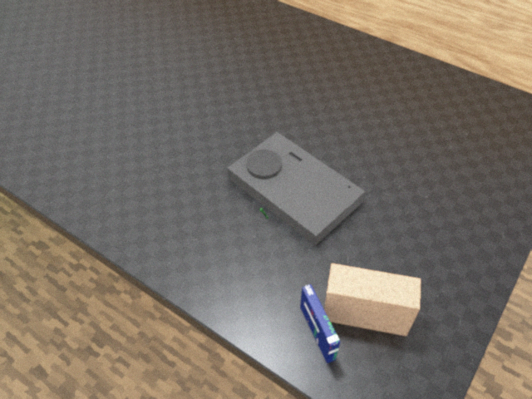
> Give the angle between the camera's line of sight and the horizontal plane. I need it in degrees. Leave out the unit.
52
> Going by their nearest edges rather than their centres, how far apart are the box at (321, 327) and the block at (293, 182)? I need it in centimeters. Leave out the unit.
8.7
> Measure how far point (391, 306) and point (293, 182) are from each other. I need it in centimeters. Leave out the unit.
23.8
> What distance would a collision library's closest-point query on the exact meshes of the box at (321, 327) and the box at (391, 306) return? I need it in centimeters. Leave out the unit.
0.7
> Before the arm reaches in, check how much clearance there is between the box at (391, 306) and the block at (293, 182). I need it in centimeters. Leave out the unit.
7.1
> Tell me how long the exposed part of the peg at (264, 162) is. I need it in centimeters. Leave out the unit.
0.8
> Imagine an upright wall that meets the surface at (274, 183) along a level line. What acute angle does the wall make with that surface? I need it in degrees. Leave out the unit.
90
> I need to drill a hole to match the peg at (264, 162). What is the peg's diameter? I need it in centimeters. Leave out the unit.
5.1
